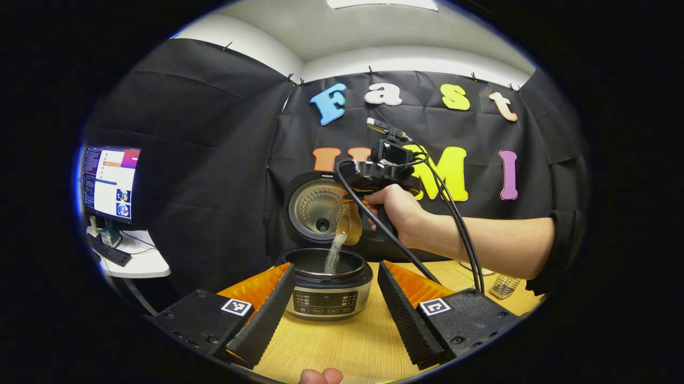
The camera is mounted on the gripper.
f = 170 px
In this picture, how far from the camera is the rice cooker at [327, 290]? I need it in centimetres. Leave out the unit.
23.2
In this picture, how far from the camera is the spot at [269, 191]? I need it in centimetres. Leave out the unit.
87.2
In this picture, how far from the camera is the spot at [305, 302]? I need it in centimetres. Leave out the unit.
22.4
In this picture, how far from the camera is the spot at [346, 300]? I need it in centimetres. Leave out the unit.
23.9
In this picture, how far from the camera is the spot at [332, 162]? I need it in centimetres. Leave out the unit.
84.3
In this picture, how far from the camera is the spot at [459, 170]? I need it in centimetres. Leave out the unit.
63.1
